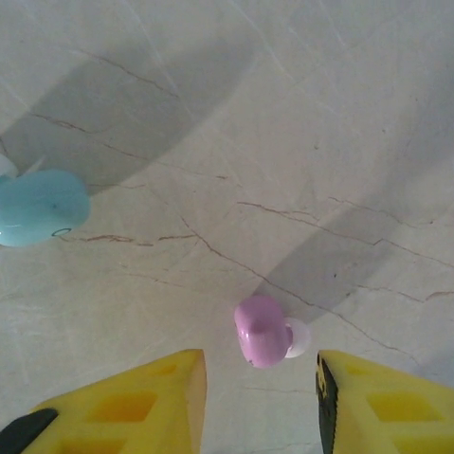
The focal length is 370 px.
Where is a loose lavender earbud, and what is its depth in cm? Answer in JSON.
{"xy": [262, 332], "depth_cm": 10.6}
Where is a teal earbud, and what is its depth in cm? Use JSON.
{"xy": [32, 208], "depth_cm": 7.7}
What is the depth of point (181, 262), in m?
0.10
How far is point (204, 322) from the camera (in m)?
0.11
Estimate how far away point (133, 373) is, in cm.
7.7
